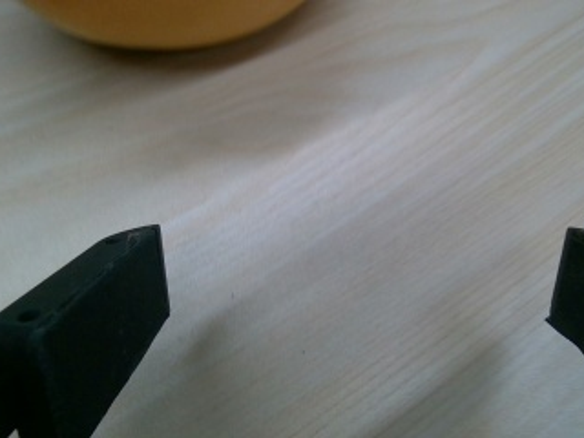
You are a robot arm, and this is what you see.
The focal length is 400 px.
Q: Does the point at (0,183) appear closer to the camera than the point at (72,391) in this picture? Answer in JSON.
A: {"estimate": false}
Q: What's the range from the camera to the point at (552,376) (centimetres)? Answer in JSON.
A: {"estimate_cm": 10.4}
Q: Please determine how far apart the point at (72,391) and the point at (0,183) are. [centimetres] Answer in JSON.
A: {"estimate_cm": 10.6}
